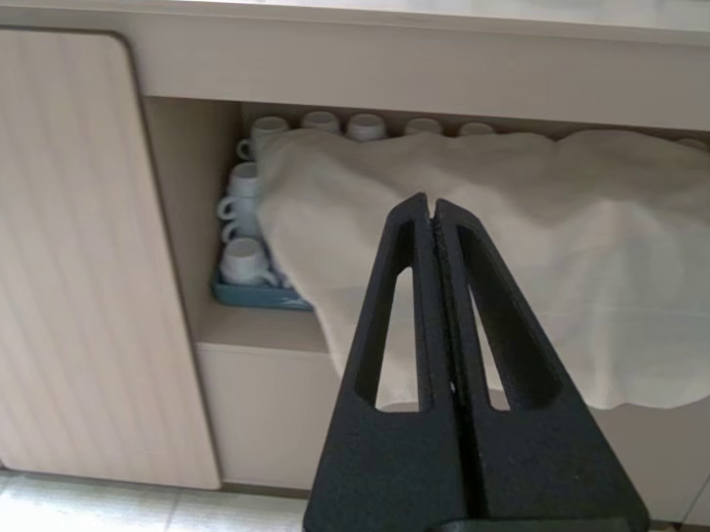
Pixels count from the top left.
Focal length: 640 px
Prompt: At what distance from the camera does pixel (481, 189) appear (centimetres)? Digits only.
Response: 87.0

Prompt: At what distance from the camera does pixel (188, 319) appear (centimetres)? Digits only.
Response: 90.5

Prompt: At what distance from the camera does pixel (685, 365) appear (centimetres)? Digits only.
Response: 88.2

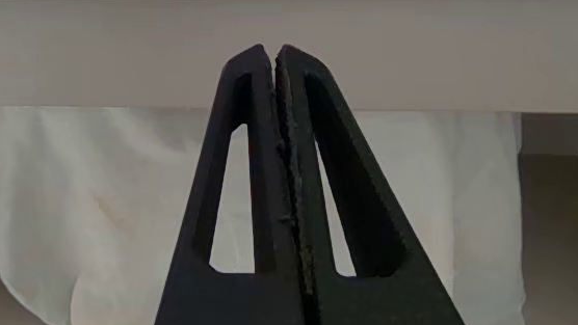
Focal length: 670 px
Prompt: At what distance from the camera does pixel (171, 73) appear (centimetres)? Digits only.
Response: 39.8

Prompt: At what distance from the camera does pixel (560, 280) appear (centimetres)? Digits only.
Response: 78.7

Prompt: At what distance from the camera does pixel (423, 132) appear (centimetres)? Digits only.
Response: 55.0

